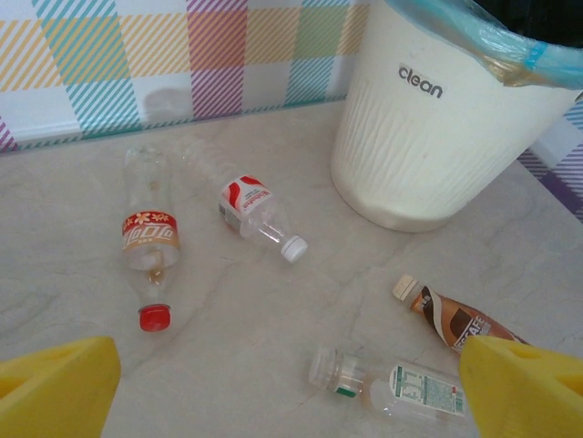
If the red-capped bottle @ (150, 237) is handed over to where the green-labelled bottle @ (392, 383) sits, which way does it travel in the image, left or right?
Right.
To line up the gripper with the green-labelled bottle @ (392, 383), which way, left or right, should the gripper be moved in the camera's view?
Right.
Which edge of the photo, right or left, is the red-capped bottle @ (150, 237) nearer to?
Left.
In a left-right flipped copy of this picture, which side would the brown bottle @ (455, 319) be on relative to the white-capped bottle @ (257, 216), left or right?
Left.
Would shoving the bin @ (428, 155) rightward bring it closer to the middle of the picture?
No.
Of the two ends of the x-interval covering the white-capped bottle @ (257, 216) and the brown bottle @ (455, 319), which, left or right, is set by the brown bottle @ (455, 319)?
Right.
